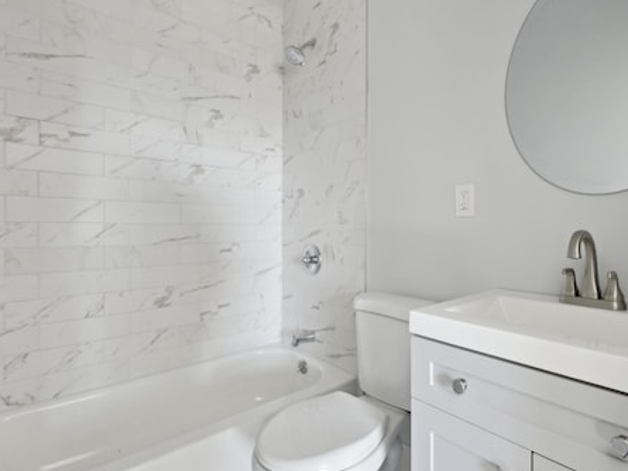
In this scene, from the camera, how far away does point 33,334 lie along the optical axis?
173cm

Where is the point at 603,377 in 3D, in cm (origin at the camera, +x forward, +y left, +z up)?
(55, -50, -24)

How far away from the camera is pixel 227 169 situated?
86.6 inches

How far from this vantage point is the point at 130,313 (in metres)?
1.94

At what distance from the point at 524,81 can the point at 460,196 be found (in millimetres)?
449

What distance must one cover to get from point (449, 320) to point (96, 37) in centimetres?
201

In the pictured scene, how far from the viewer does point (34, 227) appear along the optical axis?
1725mm

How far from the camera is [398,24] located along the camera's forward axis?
1.56m

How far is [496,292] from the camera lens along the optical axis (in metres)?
1.11

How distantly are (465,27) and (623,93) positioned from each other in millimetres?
640

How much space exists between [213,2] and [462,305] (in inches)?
84.5

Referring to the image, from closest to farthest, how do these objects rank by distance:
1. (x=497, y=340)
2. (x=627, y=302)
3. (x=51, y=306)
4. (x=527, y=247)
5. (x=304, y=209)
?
(x=497, y=340)
(x=627, y=302)
(x=527, y=247)
(x=51, y=306)
(x=304, y=209)

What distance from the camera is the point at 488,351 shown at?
2.39 ft

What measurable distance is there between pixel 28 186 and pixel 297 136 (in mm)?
1275

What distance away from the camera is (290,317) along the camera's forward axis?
91.6 inches

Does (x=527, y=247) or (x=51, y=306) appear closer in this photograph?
(x=527, y=247)

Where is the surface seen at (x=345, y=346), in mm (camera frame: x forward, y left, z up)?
(1865, -175, -572)

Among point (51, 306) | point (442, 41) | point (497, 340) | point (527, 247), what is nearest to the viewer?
point (497, 340)

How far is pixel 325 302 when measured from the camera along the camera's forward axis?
2025 millimetres

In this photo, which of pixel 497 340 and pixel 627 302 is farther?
pixel 627 302

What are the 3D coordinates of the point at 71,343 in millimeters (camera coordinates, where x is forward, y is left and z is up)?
(1803, 1061, -480)

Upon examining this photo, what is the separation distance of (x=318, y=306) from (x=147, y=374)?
0.91 meters

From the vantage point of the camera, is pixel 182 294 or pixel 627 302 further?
pixel 182 294
